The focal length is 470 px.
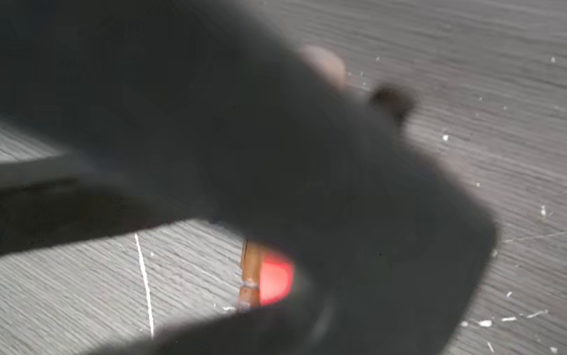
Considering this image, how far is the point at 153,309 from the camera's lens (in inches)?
9.88

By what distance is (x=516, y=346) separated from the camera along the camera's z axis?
0.18 metres

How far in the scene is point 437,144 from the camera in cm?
21.2

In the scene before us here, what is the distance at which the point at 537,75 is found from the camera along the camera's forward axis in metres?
0.20

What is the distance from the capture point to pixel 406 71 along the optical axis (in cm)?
22.5

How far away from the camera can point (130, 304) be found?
0.26 metres

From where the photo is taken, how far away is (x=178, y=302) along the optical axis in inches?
9.67

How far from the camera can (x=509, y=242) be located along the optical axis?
0.19 metres

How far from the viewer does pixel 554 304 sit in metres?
0.18
